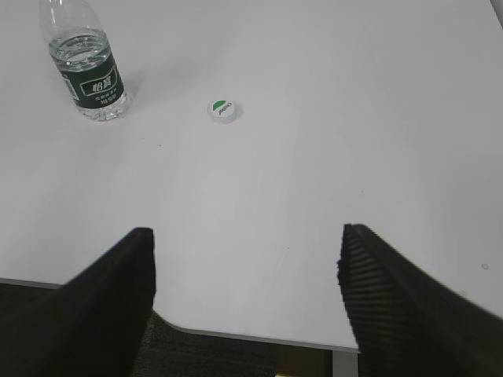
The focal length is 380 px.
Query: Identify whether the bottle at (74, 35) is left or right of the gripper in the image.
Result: left
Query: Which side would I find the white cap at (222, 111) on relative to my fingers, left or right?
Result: left
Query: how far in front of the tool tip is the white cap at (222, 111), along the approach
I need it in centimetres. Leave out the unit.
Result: 34.4
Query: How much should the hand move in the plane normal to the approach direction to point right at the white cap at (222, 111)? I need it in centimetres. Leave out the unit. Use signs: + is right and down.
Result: -2.5, 4.7
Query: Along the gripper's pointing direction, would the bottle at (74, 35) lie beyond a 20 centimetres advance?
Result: yes
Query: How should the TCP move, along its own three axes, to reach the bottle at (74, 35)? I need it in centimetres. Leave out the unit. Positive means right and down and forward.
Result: -16.2, -4.0, 29.9
